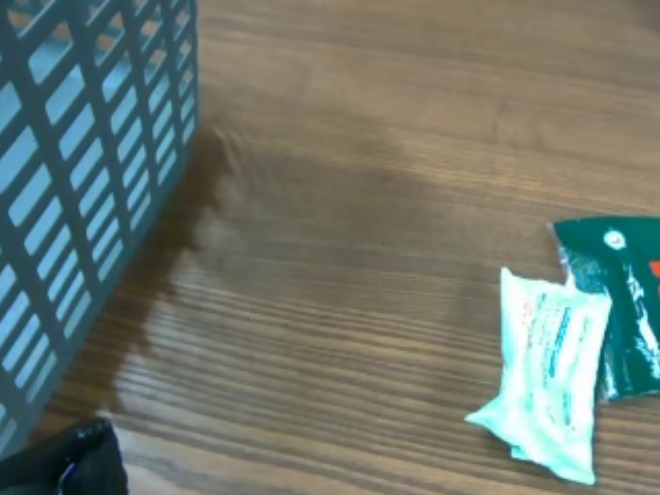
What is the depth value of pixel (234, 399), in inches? 16.4 inches.
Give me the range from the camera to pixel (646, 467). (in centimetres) Pixel (646, 467) sits about 39.2 centimetres away.
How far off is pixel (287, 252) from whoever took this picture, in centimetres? Pixel (287, 252) sits about 47.0 centimetres away.
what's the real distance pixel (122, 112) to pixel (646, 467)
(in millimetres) Best guess: 362 millimetres.
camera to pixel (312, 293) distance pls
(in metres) About 0.454 metres from the camera.
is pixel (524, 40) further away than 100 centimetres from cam No
